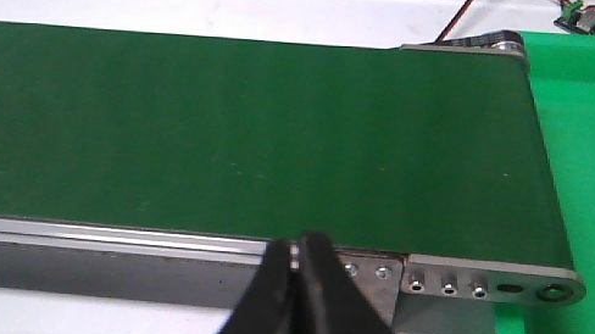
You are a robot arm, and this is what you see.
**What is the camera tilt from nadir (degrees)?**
39

